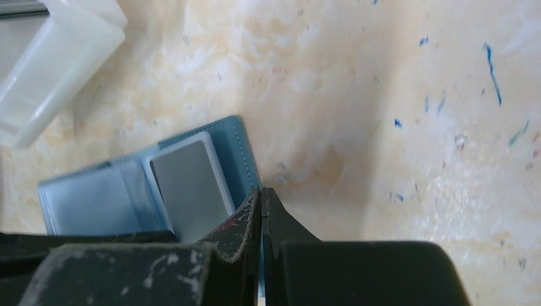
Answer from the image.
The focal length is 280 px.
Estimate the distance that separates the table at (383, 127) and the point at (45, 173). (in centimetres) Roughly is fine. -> It's about 26 centimetres.
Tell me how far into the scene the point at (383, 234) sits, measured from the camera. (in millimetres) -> Around 133 millimetres.
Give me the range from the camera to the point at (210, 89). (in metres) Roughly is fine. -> 0.16 metres from the camera.
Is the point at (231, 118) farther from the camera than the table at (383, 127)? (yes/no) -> Yes
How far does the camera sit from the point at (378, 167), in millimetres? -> About 130 millimetres.
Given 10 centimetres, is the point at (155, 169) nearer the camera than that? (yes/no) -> No
